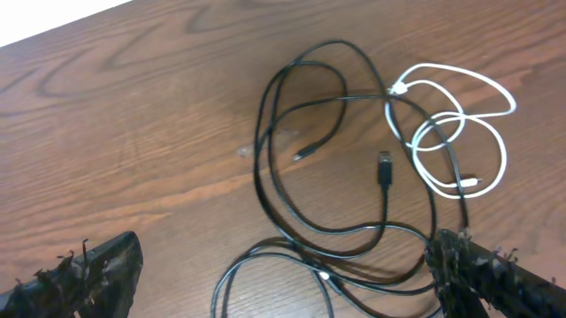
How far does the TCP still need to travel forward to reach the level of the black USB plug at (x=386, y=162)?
I'd say 0.234 meters.
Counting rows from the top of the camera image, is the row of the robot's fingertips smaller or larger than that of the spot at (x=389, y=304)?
The row number is smaller for the robot's fingertips.
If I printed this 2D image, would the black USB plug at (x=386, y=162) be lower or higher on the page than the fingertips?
The black USB plug at (x=386, y=162) is higher in the 2D image.
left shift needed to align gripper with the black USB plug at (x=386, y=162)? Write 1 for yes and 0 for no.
0
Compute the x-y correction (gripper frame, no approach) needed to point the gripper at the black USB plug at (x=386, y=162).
You'd move 0.123 meters right and 0.075 meters down.
